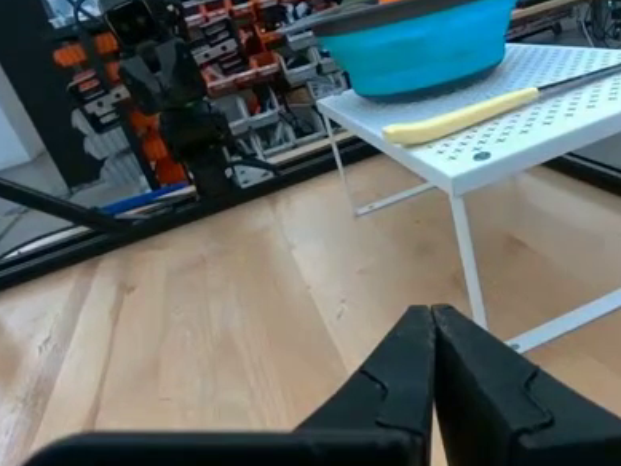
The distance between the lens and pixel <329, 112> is 1.7 feet.
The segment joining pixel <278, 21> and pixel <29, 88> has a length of 7.4 feet.
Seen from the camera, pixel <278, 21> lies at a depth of 7.5 feet.
